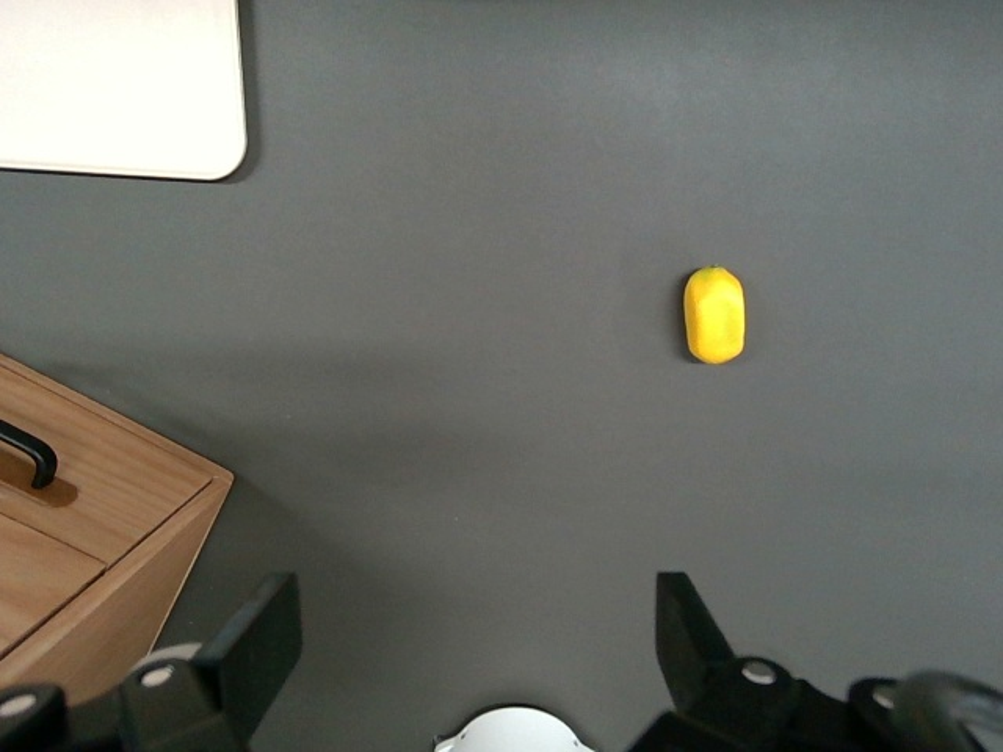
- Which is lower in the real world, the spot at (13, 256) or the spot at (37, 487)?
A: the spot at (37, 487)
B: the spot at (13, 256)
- B
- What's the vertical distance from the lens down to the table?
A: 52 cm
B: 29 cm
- A
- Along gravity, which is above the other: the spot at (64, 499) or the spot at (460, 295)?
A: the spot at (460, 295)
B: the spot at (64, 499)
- B
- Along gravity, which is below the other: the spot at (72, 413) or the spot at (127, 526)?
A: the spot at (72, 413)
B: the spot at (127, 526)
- A
